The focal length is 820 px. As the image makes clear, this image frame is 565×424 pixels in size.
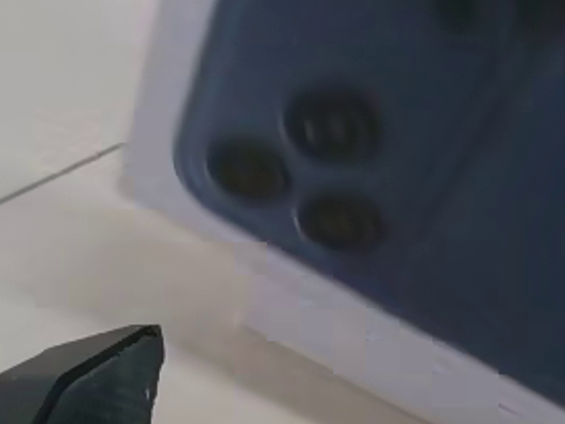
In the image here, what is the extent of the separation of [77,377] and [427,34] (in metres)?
0.071

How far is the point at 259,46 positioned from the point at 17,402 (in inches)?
2.99

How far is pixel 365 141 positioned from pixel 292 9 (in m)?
0.024

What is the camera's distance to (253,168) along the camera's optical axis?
147 mm

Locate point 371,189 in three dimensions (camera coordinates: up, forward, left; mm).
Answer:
(4, 139, -15)

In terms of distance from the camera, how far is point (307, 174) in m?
0.143

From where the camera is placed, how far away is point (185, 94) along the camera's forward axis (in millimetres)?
145

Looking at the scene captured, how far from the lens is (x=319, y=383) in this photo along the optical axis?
23.3cm

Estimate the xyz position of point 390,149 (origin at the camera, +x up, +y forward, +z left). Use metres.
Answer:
(0.010, 0.133, -0.018)

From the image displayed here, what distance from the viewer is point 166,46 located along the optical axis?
0.465 feet

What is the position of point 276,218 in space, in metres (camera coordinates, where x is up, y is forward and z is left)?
(-0.001, 0.151, 0.001)

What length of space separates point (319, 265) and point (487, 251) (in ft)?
0.107

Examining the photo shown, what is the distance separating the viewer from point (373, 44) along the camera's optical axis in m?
0.125

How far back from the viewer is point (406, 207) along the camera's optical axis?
0.453 ft

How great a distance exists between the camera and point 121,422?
0.295 ft

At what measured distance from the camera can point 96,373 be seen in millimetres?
84

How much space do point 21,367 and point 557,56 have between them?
3.25 inches
